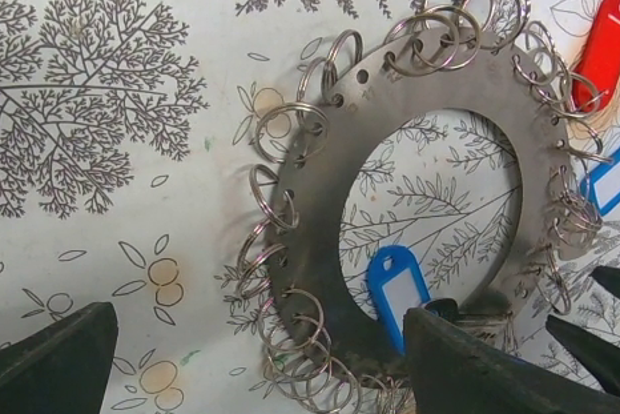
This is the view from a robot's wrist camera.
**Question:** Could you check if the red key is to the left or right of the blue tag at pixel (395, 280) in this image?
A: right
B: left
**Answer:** A

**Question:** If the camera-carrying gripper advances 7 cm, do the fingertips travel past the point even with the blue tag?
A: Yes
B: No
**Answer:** A

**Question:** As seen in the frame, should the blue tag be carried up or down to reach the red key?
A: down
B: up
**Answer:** B

